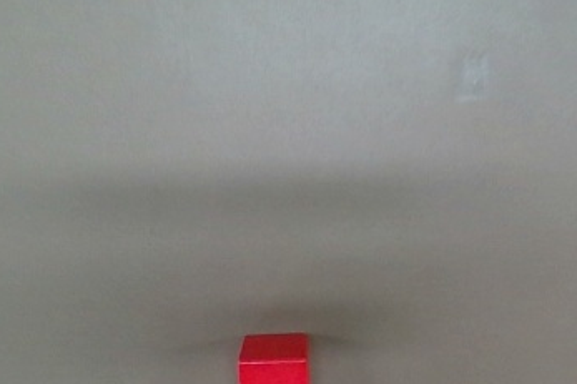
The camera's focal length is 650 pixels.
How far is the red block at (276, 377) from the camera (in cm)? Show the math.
Physical span ≈ 4.7 cm
Edge pixels: (240, 379), (308, 377)
Span in the image = sqrt((308 - 240)^2 + (379 - 377)^2) = 68 px
Distance from the camera = focal length * physical span / span in the image = 650 * 4.7 / 68 = 44.9 cm
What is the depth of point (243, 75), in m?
0.442
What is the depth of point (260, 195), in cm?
46.5
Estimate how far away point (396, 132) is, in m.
0.458
